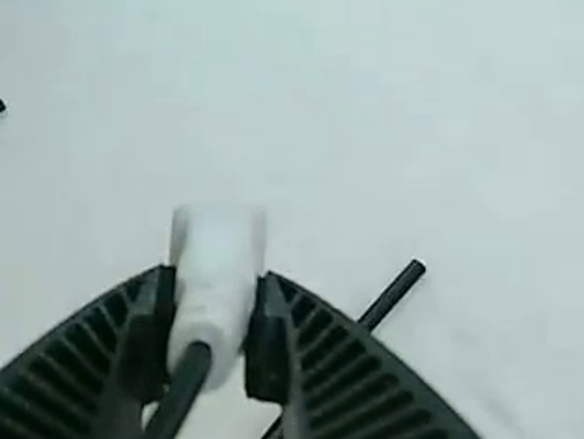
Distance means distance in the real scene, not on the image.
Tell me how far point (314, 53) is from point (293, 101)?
27mm

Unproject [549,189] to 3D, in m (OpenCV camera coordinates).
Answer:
(0.083, -0.010, 0.277)

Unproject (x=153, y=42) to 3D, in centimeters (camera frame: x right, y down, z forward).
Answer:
(-6.1, -7.8, 36.5)

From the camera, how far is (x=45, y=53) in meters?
0.377

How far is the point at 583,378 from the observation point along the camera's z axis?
23.9 centimetres

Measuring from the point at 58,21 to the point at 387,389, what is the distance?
33.0 centimetres

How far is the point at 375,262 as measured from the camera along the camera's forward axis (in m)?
0.274

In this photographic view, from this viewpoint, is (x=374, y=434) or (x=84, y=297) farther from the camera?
(x=84, y=297)

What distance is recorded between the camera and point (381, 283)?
0.269m

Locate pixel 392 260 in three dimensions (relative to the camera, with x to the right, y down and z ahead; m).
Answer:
(0.032, 0.013, 0.273)

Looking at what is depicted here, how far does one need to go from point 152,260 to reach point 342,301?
70mm

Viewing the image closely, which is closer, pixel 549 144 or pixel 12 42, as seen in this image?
pixel 549 144

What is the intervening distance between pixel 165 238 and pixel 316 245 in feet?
0.182

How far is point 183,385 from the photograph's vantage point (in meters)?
0.111

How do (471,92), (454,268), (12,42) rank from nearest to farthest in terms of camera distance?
(454,268), (471,92), (12,42)

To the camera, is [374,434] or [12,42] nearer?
[374,434]

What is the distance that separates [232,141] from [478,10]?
0.111m

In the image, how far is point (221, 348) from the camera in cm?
12.2

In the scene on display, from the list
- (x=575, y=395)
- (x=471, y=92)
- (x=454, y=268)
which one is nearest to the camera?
(x=575, y=395)

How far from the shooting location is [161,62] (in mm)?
354

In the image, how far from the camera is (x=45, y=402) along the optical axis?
99 mm

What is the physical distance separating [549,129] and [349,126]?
0.227 feet

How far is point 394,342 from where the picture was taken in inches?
10.08
